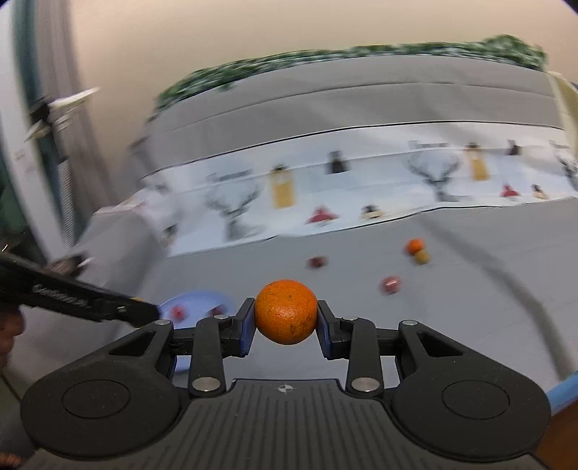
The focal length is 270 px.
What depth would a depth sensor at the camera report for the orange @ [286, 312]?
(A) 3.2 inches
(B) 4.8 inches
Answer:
B
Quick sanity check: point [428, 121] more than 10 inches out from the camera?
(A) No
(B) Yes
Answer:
B
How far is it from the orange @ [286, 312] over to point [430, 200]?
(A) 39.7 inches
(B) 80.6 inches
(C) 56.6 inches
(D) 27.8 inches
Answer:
D
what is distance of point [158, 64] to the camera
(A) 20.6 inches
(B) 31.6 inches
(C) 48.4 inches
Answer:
B
